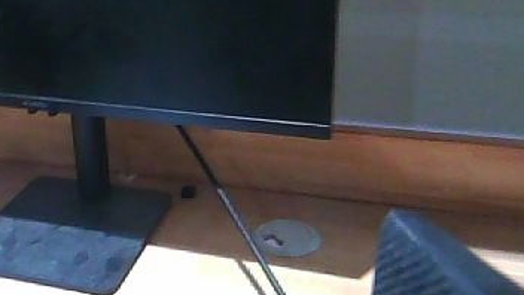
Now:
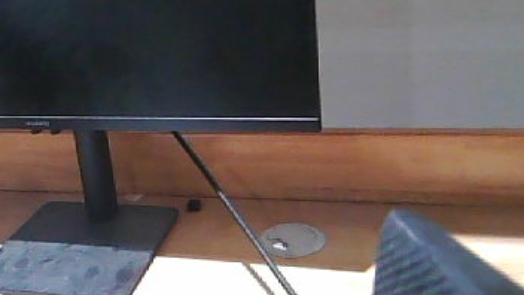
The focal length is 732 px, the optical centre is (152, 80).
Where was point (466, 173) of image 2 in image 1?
[471, 182]
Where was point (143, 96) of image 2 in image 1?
[148, 85]
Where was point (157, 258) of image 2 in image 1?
[148, 247]
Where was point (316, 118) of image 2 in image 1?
[327, 125]
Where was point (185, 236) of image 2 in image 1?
[177, 225]
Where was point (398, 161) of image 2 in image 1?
[401, 164]
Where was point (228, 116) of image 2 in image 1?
[235, 114]
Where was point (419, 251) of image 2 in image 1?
on the gripper
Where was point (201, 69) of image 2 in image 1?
[211, 63]
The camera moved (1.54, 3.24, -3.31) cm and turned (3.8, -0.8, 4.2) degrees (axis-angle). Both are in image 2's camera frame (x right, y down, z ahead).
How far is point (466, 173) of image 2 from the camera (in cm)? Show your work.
Same point in image 1: (471, 182)
Lens distortion: small
With the camera's turn undone = (471, 182) rotated by (-3.8, 0.8, -4.2) degrees = (495, 208)
Parallax in y = 208 − 173 = 35 px
Pixels from centre = 208 − 80 = 128 px
Depth = (focal length × move down − pixels from centre × move ahead) ÷ parallax = (732 × 3.24 − 128 × (-3.31)) ÷ 35 = (2371.68 − (-423.68)) ÷ 35 = 2795.36 ÷ 35 = 79.9 cm
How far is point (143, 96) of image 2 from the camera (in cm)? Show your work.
Same point in image 1: (148, 85)
Lens distortion: small
With the camera's turn undone = (148, 85) rotated by (-3.8, 0.8, -4.2) degrees = (160, 134)
Parallax in y = 134 − 96 = 38 px
Pixels from centre = 134 − 80 = 54 px
Depth = (focal length × move down − pixels from centre × move ahead) ÷ parallax = (732 × 3.24 − 54 × (-3.31)) ÷ 38 = (2371.68 − (-178.74)) ÷ 38 = 2550.42 ÷ 38 = 67.1 cm
